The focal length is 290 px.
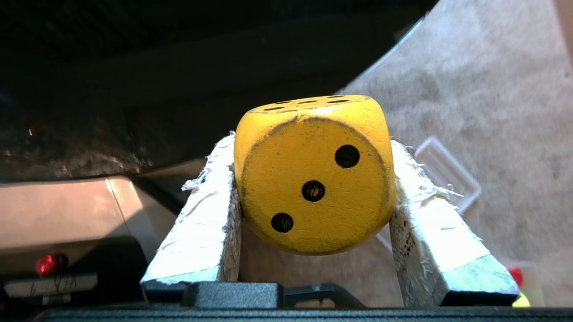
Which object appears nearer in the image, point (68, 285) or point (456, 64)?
point (68, 285)

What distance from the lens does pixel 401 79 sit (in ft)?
2.386

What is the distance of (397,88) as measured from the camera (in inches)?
28.55

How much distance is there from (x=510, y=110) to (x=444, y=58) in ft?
0.672

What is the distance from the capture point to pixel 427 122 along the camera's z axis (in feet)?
2.352

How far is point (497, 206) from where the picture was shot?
67.9cm

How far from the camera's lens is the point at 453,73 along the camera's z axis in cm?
72.5

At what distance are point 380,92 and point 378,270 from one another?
44.1 centimetres

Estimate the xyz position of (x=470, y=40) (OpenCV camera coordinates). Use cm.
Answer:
(47.0, -31.5, 73.0)

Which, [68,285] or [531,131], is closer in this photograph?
[68,285]

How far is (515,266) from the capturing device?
666mm

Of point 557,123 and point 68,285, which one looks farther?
point 557,123

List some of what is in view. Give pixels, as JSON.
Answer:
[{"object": "yellow die", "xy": [313, 179]}]

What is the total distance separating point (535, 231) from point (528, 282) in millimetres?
118

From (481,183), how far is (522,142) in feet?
0.468

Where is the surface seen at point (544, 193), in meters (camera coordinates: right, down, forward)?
(0.609, 0.071, 0.675)

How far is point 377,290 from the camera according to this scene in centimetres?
69.9

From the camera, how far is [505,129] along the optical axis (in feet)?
2.288
